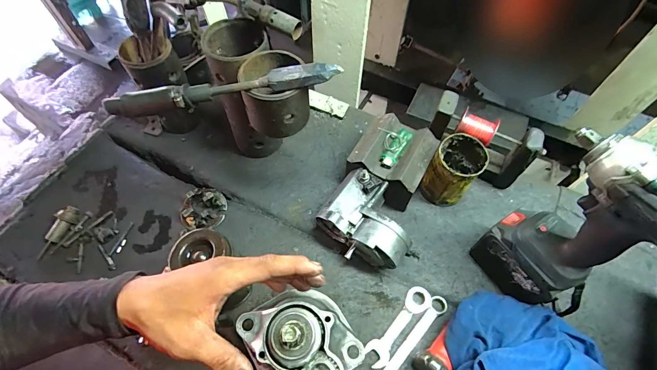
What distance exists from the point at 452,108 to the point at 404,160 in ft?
0.349

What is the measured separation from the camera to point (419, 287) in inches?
20.08

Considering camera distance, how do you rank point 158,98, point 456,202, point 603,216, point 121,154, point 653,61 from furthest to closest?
point 653,61 → point 121,154 → point 456,202 → point 158,98 → point 603,216

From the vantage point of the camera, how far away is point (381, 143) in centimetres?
54.6

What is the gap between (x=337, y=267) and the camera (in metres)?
0.533

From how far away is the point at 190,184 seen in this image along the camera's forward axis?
0.619 meters

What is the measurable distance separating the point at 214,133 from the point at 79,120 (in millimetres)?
2004

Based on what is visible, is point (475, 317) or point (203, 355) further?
point (475, 317)

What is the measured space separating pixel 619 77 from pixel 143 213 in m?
1.094

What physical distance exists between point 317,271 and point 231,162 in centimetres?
38.5

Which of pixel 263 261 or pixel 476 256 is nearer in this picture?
pixel 263 261

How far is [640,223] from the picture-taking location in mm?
301

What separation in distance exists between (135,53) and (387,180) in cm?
46.1

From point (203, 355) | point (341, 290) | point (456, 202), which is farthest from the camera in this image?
point (456, 202)

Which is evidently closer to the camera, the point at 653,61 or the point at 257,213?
the point at 257,213

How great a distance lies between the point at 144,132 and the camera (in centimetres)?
66.3

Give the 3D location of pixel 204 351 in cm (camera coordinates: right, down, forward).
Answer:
(-10.5, 14.1, 28.1)

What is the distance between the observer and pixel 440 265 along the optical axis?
534 mm

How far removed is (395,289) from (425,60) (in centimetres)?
182.4

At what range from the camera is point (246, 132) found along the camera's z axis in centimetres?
56.1

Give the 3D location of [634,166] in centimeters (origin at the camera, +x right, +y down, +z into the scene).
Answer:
(26.3, -1.6, 28.5)

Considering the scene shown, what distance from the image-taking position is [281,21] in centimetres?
44.2

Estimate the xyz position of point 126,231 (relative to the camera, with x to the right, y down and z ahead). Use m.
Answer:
(-0.350, 0.080, 0.577)
